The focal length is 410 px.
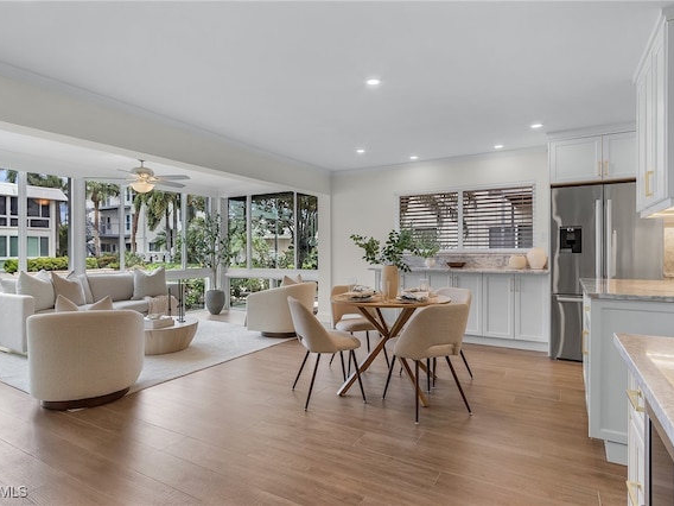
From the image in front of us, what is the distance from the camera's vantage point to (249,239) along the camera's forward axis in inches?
339

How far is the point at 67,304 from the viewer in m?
3.62

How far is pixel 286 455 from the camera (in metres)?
2.48

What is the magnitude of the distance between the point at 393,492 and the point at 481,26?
8.71 ft

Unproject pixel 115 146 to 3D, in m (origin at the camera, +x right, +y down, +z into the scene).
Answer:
(-1.98, -0.95, 3.61)

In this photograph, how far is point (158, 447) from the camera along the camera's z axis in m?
2.57

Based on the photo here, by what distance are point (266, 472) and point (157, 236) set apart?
21.5 feet

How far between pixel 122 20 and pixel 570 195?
14.8ft

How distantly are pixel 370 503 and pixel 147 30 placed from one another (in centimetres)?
290

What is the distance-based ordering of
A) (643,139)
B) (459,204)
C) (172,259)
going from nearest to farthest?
(643,139) → (459,204) → (172,259)

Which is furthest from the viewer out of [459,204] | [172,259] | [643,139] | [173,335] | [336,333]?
[172,259]

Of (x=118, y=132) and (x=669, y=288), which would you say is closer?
(x=669, y=288)

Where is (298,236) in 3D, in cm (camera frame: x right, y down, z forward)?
(-75, -31, 791)

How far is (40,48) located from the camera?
2.62m

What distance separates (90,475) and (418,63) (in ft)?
10.8

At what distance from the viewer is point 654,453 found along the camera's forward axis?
1098 mm

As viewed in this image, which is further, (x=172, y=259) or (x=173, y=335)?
(x=172, y=259)

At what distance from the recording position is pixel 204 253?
8.28 metres

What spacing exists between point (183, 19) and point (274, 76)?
889mm

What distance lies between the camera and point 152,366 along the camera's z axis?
4.32 metres

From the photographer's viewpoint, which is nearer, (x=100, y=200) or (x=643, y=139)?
(x=643, y=139)

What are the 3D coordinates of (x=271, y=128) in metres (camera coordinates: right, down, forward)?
(-0.73, -1.36, 4.49)

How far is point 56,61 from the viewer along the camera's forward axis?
2.80m
